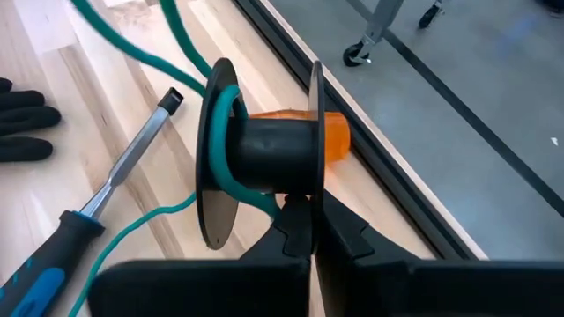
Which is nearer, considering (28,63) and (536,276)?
(536,276)

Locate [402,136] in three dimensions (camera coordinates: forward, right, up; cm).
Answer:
(126.2, 53.9, 8.7)

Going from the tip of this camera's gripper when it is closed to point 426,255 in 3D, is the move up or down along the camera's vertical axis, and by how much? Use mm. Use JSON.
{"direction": "down", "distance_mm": 70}

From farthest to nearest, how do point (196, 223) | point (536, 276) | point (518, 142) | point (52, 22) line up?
1. point (518, 142)
2. point (52, 22)
3. point (196, 223)
4. point (536, 276)

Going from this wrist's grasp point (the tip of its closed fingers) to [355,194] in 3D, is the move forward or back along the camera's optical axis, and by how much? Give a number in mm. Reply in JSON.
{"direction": "forward", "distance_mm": 164}

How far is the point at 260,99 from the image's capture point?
1.018ft

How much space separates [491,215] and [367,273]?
139.5cm

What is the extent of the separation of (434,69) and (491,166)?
56.2 cm

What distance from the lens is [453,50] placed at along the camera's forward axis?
1.551 m

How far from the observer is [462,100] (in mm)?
1398

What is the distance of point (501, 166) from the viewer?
4.115 ft

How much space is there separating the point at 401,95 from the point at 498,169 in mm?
531

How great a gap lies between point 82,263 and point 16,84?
202 millimetres

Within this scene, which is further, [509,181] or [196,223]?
[509,181]

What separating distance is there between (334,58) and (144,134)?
4.291ft

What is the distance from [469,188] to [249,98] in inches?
48.03

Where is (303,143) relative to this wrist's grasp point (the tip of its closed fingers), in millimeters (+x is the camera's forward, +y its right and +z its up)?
(-3, -2, 23)

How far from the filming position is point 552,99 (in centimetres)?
147.5

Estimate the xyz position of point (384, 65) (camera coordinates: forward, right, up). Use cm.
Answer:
(143.6, 52.6, 46.0)

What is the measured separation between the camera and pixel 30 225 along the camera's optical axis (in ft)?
0.759

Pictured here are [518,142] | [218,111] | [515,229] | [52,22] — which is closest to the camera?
[218,111]

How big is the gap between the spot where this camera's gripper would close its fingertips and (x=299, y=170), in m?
0.015

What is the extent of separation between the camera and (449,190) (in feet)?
3.850

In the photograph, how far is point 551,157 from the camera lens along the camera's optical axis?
4.299ft

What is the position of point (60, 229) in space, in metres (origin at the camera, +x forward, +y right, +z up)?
(0.209, -0.163, -0.054)

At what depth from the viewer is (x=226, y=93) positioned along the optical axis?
105mm

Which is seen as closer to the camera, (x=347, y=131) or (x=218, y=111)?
(x=218, y=111)
